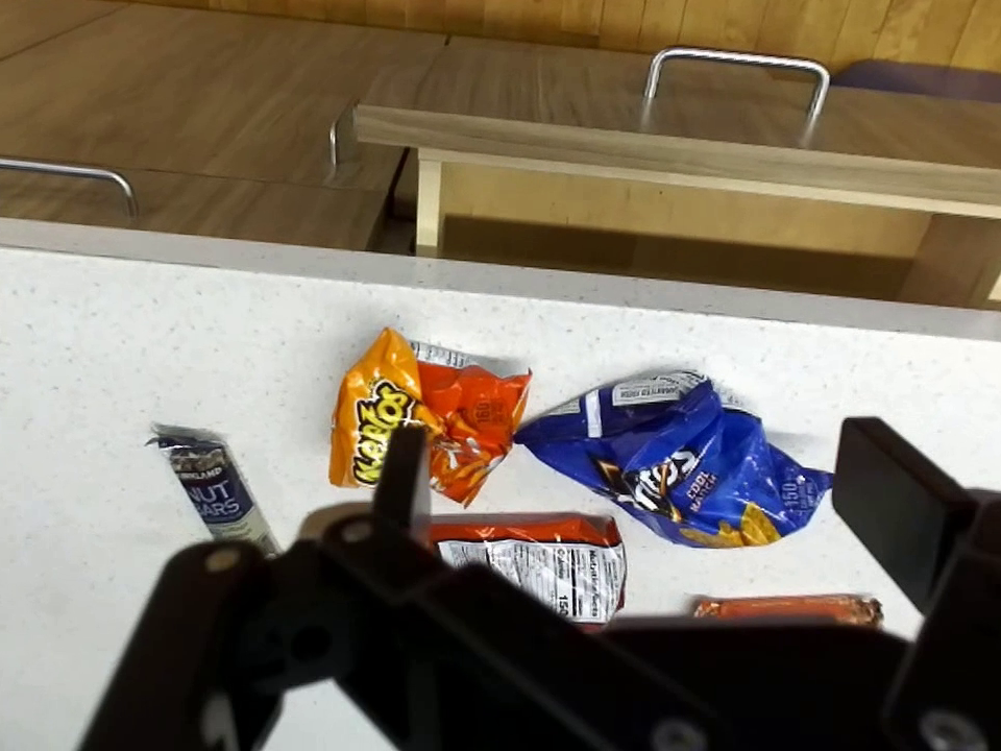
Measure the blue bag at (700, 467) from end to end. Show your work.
Real span ≈ 13.4 cm
Edges: (584, 395), (798, 528)
Span in the image = √((798 - 584)² + (528 - 395)²) = 252 px
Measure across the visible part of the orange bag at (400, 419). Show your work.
Real span ≈ 9.8 cm
Edges: (338, 399), (506, 453)
Span in the image = √((506 - 338)² + (453 - 399)²) = 176 px
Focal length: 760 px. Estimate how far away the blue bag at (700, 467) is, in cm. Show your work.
Depth = focal length × real span / span in the image = 760 × 13.4 / 252 = 40.4 cm
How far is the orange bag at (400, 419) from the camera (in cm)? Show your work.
Depth = focal length × real span / span in the image = 760 × 9.8 / 176 = 42.3 cm
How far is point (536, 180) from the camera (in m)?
0.530
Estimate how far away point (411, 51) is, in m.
0.958
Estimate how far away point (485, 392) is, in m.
0.406
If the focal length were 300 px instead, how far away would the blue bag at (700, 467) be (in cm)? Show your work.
Depth = focal length × real span / span in the image = 300 × 13.4 / 252 = 16.0 cm
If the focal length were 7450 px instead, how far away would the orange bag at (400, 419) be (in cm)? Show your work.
Depth = focal length × real span / span in the image = 7450 × 9.8 / 176 = 414.8 cm
